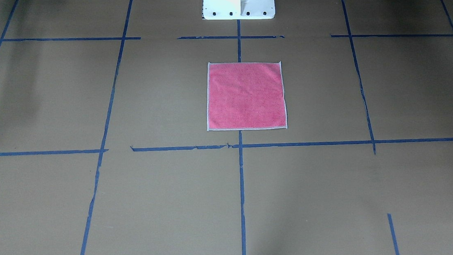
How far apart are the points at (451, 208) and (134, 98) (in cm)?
97.9
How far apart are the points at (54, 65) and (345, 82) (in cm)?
95.9
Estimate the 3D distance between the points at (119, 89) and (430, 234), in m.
0.990
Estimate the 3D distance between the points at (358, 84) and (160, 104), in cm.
64.3
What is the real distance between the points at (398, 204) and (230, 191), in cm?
46.9
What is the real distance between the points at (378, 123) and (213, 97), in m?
0.523
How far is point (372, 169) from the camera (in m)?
0.823
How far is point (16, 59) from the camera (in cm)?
92.0
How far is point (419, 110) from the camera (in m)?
0.913
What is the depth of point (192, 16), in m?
1.023
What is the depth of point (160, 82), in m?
0.915
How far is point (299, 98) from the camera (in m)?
0.909
